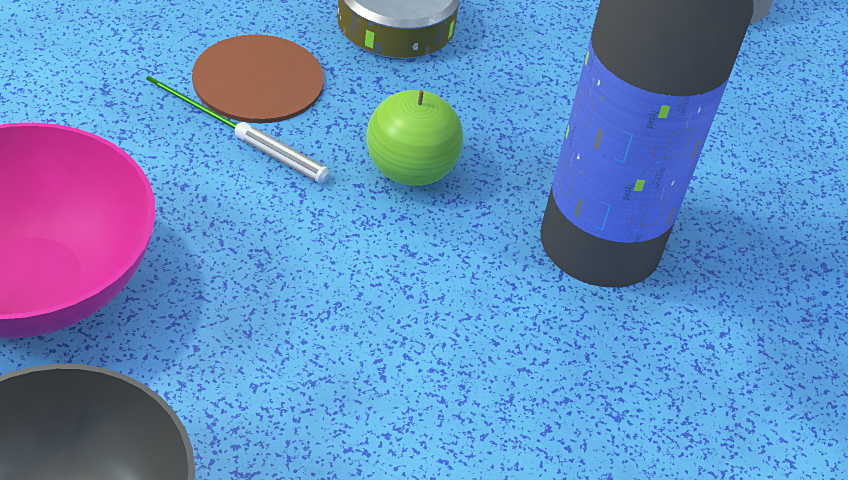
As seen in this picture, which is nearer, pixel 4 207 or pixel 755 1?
pixel 4 207

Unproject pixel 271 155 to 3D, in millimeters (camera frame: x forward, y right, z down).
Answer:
(768, -96, -53)

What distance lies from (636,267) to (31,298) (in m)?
0.345

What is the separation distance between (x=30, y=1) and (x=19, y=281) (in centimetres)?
26.2

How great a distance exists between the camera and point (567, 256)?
726 mm

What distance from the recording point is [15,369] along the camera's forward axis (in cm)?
64.5

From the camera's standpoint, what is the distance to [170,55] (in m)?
0.831

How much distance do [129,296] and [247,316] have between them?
0.067m

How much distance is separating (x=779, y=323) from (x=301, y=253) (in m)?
0.286

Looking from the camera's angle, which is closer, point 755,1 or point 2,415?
point 2,415

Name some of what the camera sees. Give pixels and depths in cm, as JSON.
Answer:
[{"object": "coaster", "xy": [257, 78], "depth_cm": 81.9}]

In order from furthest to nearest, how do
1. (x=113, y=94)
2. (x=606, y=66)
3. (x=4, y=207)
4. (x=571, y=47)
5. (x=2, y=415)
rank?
1. (x=571, y=47)
2. (x=113, y=94)
3. (x=4, y=207)
4. (x=606, y=66)
5. (x=2, y=415)

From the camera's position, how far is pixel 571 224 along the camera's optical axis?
0.709m

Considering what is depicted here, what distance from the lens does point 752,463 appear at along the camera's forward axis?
0.656 meters

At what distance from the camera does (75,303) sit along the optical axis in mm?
611

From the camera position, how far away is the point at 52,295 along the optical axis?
2.217 ft

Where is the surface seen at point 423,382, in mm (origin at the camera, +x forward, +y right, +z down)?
(668, 0, 78)

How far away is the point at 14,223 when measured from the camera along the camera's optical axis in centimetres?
70.5
